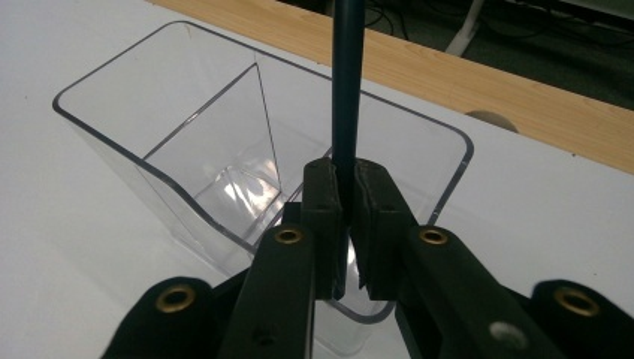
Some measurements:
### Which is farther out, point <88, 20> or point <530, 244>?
point <88, 20>

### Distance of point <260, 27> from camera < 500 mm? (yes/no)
Yes.

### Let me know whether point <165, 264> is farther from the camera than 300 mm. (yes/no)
No.

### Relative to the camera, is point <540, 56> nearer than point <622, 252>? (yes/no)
No.

